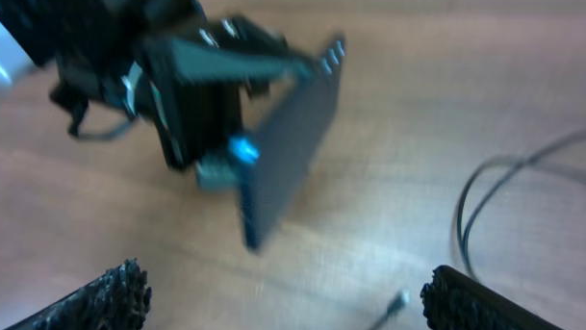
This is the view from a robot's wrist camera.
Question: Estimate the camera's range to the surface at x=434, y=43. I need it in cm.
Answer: It's about 46.7 centimeters away.

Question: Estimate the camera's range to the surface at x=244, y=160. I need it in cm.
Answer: It's about 12.0 centimeters away.

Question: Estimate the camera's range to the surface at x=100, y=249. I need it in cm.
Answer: It's about 46.8 centimeters away.

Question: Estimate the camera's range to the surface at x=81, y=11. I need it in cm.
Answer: It's about 18.9 centimeters away.

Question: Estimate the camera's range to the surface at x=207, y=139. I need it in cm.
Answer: It's about 23.4 centimeters away.

